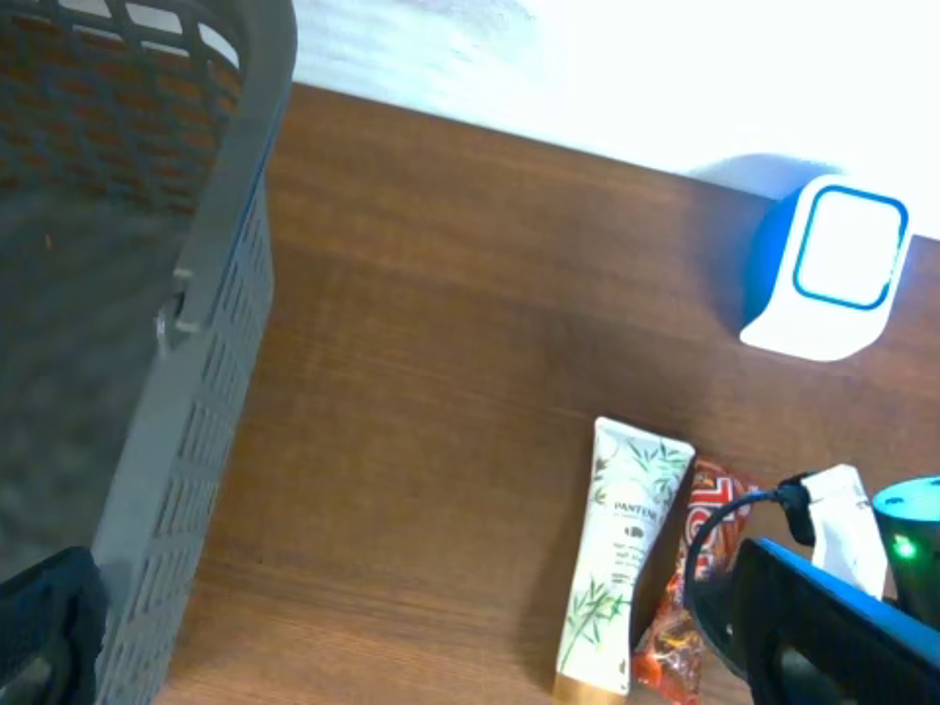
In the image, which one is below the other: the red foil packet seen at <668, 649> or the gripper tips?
In the image, the red foil packet seen at <668, 649> is below the gripper tips.
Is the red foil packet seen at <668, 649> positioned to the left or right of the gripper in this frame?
For the red foil packet seen at <668, 649>, it's right.
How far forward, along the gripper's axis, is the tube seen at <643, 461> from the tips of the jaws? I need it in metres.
Estimated 0.332 m.
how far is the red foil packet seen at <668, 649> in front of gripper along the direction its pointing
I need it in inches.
9.5 in along the approach axis.
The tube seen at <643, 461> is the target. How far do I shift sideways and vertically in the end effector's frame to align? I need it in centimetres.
The in-plane displacement from the gripper axis to the tube seen at <643, 461> amounts to 16.9 cm right and 21.6 cm down.
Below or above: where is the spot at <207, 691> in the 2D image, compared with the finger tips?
The spot at <207, 691> appears below the finger tips in the 2D image.
